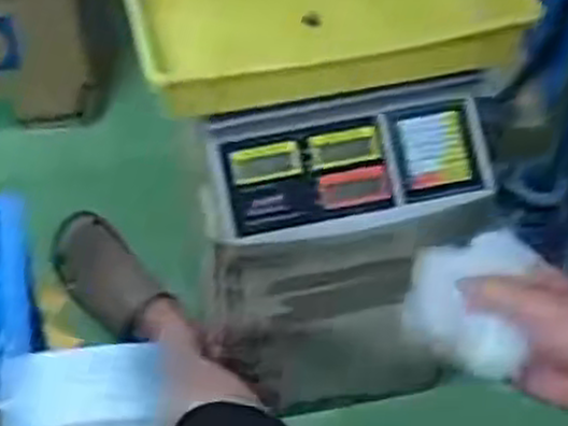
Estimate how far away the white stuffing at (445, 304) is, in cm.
55.3
